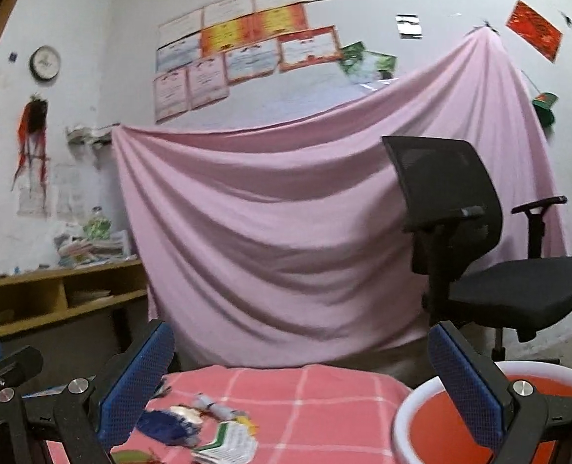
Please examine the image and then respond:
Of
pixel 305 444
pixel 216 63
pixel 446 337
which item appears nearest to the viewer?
pixel 446 337

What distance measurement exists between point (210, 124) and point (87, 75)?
928mm

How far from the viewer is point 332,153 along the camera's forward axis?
3.612 ft

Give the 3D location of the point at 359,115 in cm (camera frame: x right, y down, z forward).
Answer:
(28.3, -45.1, 108.7)

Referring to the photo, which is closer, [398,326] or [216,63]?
[398,326]

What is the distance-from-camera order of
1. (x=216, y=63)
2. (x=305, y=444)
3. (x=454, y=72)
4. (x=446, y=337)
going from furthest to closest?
(x=216, y=63), (x=454, y=72), (x=305, y=444), (x=446, y=337)

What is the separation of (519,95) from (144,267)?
1.770m

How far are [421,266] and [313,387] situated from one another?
1.791 ft

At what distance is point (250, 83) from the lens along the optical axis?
4.042 ft

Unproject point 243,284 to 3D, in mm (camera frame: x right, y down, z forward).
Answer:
(-164, 201, 1140)

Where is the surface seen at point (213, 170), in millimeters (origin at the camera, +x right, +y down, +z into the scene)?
(-296, -251, 1195)

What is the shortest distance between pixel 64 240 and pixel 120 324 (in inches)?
20.48

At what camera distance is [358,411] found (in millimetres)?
302

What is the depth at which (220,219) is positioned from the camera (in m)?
1.159

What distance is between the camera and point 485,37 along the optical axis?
95.4cm

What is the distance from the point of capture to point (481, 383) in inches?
2.49

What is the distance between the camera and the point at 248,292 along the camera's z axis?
1133 millimetres

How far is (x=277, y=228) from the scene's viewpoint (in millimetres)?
1128

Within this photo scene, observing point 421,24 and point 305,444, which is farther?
point 421,24

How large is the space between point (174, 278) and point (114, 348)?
59.8 cm

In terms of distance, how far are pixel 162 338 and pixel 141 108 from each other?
1603mm

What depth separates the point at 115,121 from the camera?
1394mm

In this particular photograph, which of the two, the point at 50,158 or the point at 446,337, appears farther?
the point at 50,158
